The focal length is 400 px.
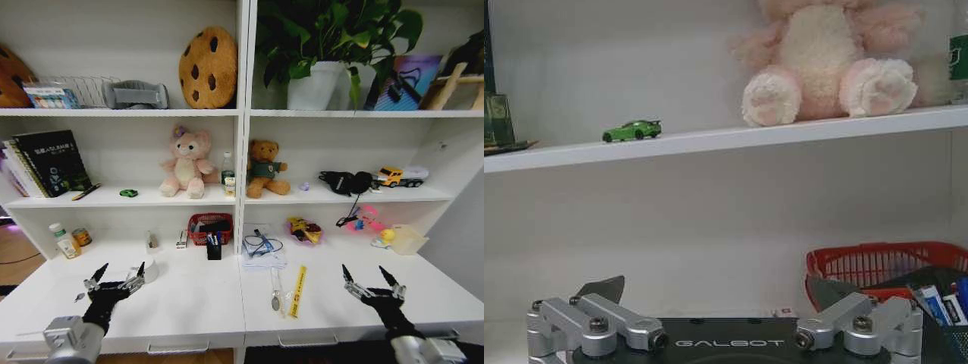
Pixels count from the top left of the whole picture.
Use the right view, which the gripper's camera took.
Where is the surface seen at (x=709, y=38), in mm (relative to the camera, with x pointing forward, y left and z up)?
(660, 29, 238)

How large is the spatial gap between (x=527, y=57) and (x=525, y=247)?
13.97 inches

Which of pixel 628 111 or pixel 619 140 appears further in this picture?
pixel 628 111

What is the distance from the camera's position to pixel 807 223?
2.327ft

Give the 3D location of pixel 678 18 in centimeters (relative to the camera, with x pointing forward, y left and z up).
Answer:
(65.6, 7.9, 27.1)

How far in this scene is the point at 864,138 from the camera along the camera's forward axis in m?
0.68

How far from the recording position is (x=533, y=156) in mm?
460

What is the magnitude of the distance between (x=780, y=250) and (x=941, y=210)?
281mm

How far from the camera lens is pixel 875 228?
706 mm

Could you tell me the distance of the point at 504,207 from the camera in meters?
0.72

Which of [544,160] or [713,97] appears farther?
[713,97]

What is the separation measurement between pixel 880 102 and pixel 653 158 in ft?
1.28

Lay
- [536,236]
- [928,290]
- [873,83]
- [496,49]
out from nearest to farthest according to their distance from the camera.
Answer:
1. [873,83]
2. [928,290]
3. [496,49]
4. [536,236]

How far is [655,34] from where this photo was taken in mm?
662

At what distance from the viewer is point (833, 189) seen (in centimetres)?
69.7

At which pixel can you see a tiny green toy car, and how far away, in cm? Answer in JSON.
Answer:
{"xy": [633, 129], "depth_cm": 50.0}

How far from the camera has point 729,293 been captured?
2.416ft

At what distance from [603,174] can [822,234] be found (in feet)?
1.34
